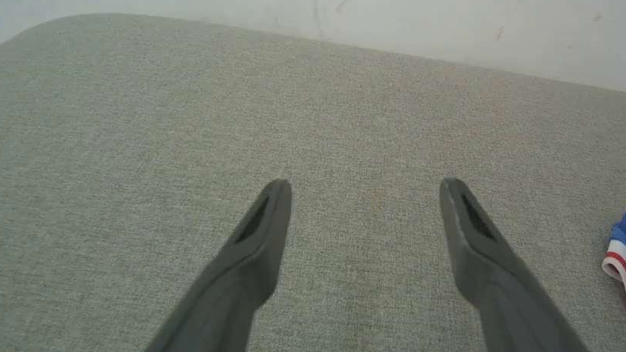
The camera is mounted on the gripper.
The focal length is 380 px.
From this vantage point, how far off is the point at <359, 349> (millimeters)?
Roughly 183 millimeters.
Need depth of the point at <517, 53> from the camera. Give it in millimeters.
It's 502 millimeters away.
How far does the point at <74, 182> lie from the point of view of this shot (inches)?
9.9 inches from the camera.
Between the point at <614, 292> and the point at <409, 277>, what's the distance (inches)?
The distance is about 4.7 inches.
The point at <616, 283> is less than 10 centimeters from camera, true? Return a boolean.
False
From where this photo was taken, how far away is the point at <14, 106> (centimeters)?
It's 30.8 centimeters away.
